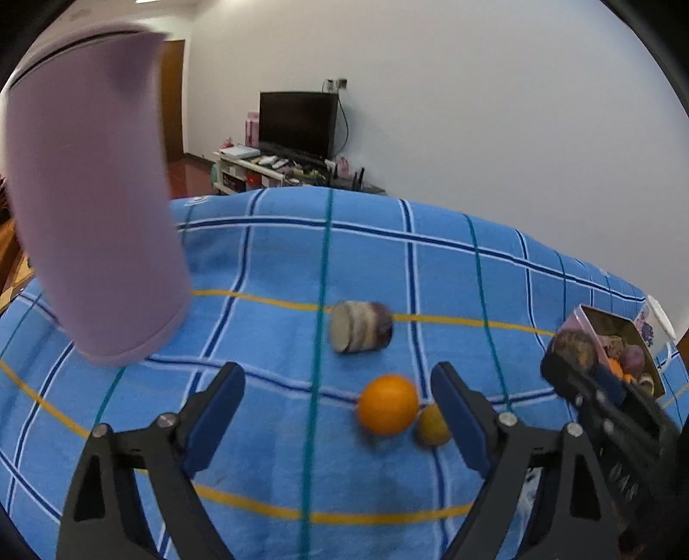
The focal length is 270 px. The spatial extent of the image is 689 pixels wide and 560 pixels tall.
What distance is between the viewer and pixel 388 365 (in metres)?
0.189

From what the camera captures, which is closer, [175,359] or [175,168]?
[175,359]

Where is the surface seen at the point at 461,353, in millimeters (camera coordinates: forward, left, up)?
(204, -106, -50)

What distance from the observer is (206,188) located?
2449 millimetres

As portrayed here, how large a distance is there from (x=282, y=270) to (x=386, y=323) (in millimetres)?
108

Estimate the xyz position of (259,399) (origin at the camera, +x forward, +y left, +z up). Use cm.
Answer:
(14.8, 4.7, -6.4)

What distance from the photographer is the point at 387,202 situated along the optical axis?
0.868 feet

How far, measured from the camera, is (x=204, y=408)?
7.6cm

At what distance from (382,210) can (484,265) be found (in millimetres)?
124

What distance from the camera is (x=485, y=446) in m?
0.061

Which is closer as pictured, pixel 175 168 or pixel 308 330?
pixel 308 330

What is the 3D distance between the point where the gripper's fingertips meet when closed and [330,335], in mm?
66

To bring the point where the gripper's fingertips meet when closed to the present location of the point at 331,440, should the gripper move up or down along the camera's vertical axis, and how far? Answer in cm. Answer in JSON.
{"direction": "down", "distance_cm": 5.1}

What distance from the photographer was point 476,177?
109.0 cm

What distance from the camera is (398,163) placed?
4.408 ft

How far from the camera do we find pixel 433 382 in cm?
10.8

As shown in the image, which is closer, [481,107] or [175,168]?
[481,107]

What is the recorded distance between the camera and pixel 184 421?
0.222ft

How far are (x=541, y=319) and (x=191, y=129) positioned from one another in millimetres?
4293

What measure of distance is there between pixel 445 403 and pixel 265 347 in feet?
0.422

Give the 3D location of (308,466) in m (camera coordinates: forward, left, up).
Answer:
(0.124, 0.016, -0.096)

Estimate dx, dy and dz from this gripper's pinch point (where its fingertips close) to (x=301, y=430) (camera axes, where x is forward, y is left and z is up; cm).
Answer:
(0.9, 2.1, -4.5)

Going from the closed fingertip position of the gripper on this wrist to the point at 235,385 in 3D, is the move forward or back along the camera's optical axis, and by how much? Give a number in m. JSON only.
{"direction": "back", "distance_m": 0.029}

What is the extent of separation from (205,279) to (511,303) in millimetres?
318

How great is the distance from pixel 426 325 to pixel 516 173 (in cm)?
120.7

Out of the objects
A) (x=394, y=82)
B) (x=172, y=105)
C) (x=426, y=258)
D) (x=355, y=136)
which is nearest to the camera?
(x=426, y=258)

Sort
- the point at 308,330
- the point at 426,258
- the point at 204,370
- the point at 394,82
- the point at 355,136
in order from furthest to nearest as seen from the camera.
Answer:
1. the point at 355,136
2. the point at 394,82
3. the point at 426,258
4. the point at 308,330
5. the point at 204,370
